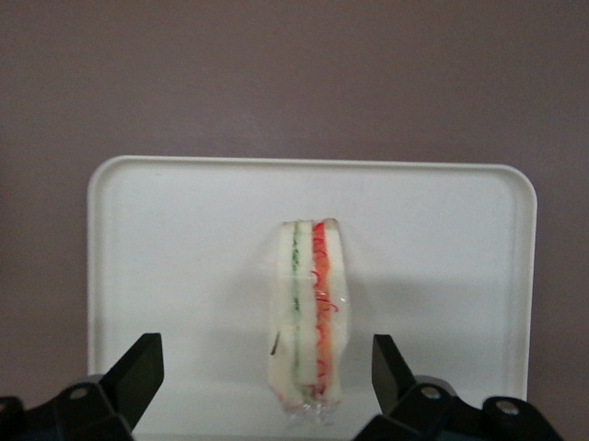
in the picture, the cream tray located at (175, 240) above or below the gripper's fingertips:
Above.
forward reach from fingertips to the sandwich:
5.9 cm.
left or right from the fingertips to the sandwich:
Right.
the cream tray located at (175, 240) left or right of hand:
Left.
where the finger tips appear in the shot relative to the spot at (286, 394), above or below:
Above.
